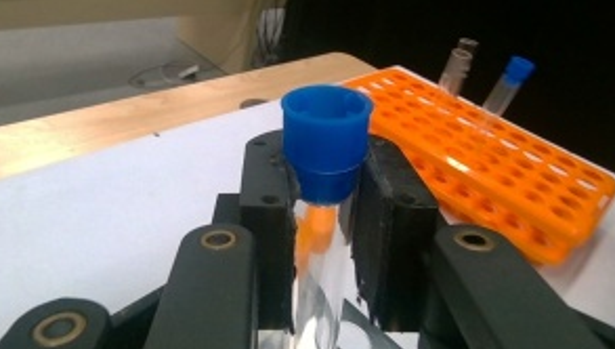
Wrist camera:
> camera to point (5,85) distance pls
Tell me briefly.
157.9 centimeters or so.
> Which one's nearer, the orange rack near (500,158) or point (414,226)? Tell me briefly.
Point (414,226) is the nearer one.
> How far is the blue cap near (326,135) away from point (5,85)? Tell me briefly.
About 188.8 centimeters, straight-line.
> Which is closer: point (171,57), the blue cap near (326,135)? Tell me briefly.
That's the blue cap near (326,135).
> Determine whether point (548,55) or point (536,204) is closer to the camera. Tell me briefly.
That's point (536,204).
